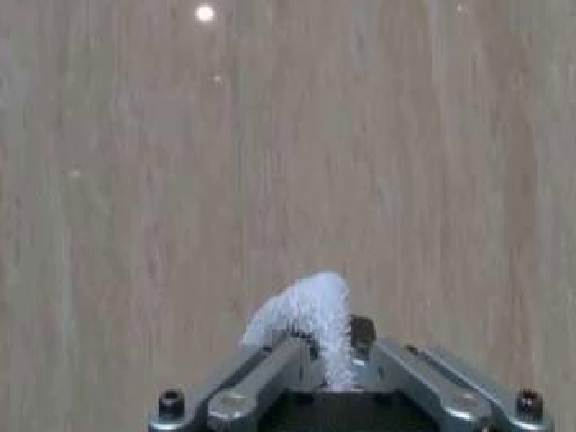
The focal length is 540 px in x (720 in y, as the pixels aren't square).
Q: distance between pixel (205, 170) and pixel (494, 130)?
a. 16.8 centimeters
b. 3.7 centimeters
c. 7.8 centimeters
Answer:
a
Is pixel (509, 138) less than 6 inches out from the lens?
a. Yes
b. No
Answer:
b
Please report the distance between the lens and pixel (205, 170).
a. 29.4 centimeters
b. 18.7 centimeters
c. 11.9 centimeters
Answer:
a
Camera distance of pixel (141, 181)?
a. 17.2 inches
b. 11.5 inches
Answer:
b
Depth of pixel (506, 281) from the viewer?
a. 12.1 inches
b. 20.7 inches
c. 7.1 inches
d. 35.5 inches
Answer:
a
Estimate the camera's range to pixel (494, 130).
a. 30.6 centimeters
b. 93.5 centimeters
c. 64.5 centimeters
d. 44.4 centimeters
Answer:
a
